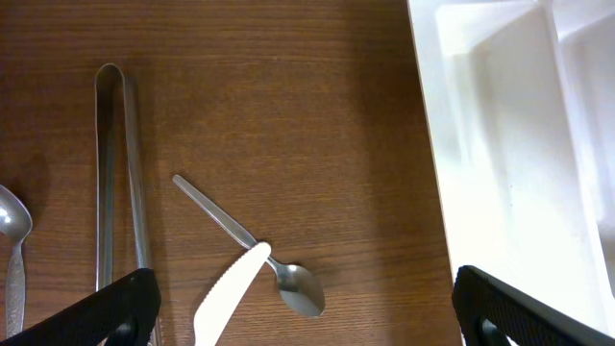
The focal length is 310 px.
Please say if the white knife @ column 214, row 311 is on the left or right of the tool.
left
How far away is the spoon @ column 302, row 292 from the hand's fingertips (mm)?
about 124 millimeters
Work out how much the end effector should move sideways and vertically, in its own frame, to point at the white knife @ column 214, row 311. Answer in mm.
65 millimeters left / 109 millimeters down
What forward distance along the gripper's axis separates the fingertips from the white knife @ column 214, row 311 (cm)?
about 8.1 centimeters
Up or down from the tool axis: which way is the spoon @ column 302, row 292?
down
